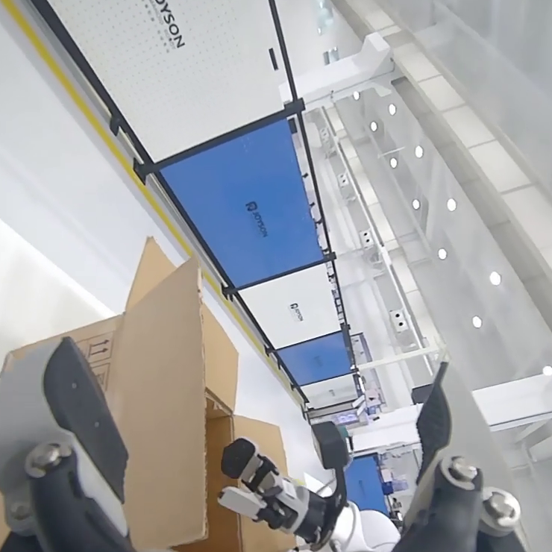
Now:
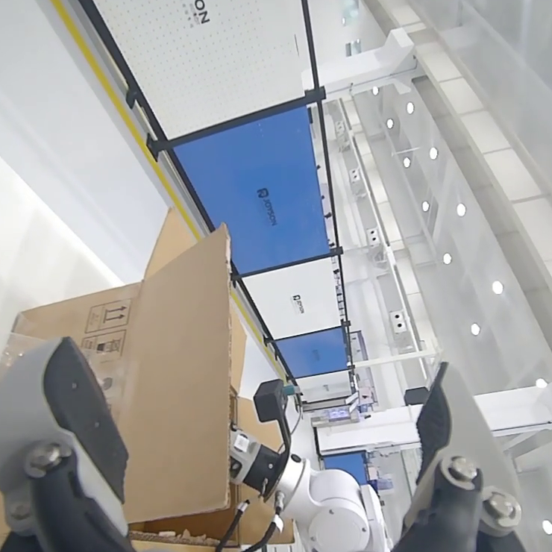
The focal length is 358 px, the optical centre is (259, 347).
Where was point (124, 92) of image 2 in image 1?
[108, 120]
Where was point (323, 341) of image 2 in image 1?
[324, 346]
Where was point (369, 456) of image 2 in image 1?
[382, 458]
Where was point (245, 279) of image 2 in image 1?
[242, 292]
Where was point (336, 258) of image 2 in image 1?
[330, 263]
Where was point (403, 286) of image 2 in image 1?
[400, 284]
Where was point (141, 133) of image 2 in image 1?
[127, 159]
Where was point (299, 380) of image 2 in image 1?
[304, 388]
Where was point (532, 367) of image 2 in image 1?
[537, 355]
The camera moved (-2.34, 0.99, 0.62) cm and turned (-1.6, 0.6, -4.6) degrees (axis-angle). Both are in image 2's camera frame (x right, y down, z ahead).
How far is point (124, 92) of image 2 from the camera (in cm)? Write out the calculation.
Same point in image 1: (108, 120)
Lens distortion: too large to triangulate
Estimated depth ≈ 204.2 cm
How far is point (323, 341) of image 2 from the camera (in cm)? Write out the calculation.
Same point in image 1: (324, 346)
Lens distortion: small
Corrected for the turn = (324, 346) rotated by (1.6, -0.6, 4.6) degrees = (320, 341)
Disparity in x = 320 − 323 = -3 px, too small to triangulate
Estimated depth ≈ 455.7 cm
